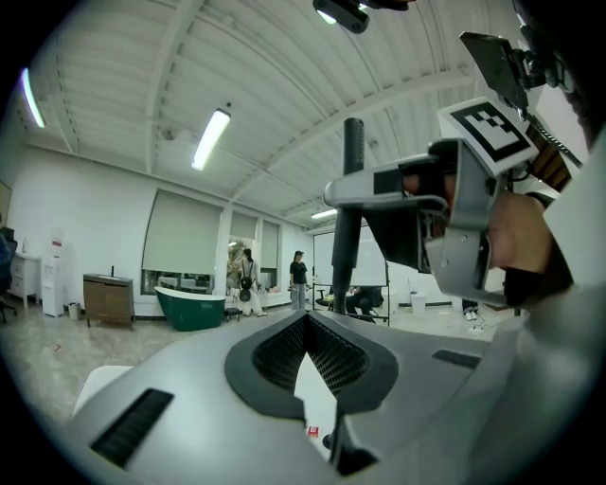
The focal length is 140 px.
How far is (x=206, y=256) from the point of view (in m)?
2.776

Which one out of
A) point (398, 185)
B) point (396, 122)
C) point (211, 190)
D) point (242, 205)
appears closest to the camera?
point (398, 185)

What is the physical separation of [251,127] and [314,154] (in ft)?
3.434

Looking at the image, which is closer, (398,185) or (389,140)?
(398,185)

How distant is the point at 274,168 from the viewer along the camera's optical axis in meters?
2.161

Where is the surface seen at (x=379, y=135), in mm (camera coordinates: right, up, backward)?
(1054, 1509, -1646)

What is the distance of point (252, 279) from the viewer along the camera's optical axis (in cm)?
308.8

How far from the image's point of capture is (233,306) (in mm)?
2855

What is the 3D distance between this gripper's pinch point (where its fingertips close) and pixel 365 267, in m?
2.042

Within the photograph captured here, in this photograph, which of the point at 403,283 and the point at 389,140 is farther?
the point at 403,283

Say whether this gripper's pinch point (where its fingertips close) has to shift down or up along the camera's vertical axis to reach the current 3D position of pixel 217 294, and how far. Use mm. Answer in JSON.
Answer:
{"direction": "down", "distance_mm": 1103}

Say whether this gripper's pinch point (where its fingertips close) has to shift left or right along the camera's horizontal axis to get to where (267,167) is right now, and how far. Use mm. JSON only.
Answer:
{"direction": "left", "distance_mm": 646}

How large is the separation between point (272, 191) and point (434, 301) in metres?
4.741

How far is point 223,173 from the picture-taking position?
2.414 meters

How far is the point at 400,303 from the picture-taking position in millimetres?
3150

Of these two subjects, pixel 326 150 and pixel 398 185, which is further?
pixel 326 150

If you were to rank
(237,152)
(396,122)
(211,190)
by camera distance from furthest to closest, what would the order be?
1. (211,190)
2. (237,152)
3. (396,122)

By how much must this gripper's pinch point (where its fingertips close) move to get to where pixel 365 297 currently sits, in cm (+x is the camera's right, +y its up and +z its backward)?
(100.3, -92.2, -213.1)

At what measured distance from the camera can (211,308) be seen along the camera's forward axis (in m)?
2.018

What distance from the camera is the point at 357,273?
1996 millimetres

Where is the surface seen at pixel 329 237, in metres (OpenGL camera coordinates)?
(0.406, 0.060, -2.366)

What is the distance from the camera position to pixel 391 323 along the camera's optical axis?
7.533 ft

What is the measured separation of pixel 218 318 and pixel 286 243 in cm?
281.6

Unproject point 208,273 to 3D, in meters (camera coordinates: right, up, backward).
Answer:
(-2.145, -0.720, -2.771)

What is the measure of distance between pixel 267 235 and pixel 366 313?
320.3 cm

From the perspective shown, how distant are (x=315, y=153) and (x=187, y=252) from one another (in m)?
3.107

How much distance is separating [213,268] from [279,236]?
6.941 ft
